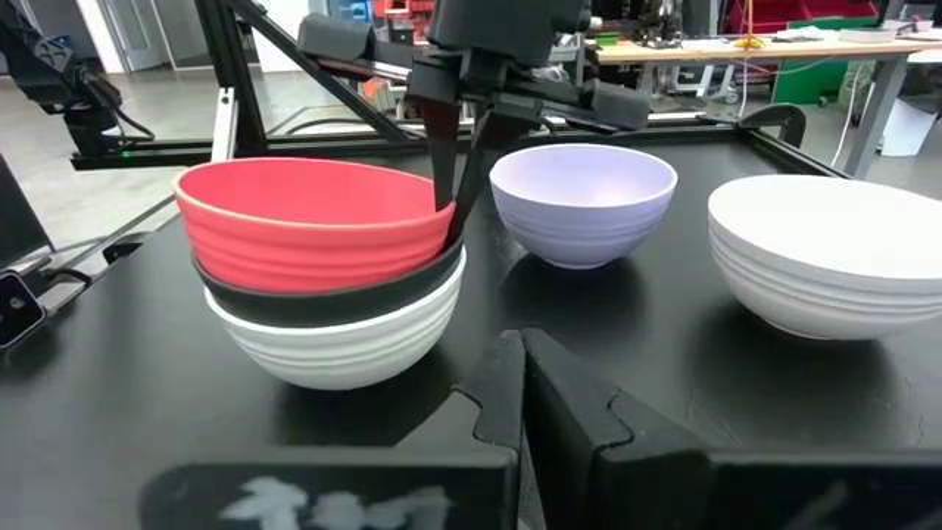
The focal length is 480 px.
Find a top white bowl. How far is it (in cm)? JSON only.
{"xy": [839, 230], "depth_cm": 34.6}
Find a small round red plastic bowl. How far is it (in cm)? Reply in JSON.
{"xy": [345, 248], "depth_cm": 21.6}
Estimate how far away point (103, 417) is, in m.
0.277
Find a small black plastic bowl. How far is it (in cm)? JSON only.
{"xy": [283, 309], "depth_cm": 21.5}
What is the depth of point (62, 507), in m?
0.229
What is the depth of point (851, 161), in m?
2.370
